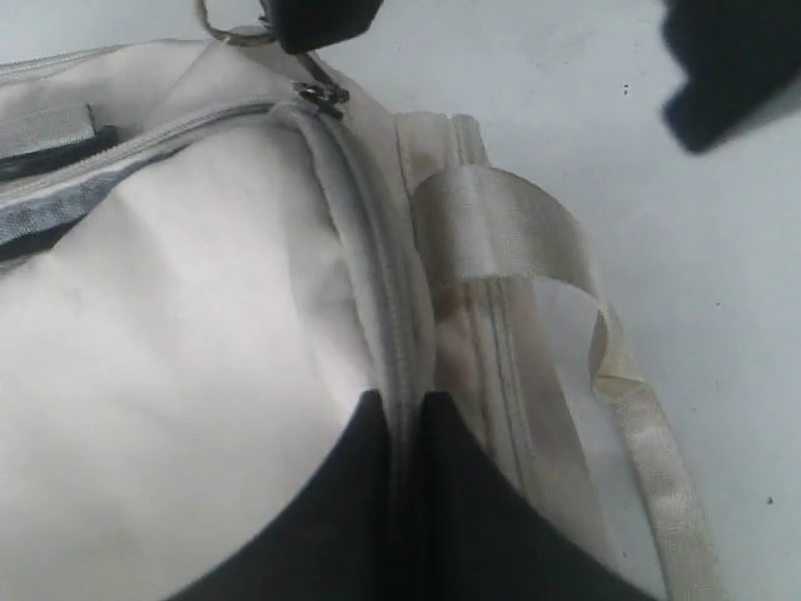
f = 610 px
Prompt: distance from fingertips to the pale webbing handle at x=501, y=227?
Response: about 5.5cm

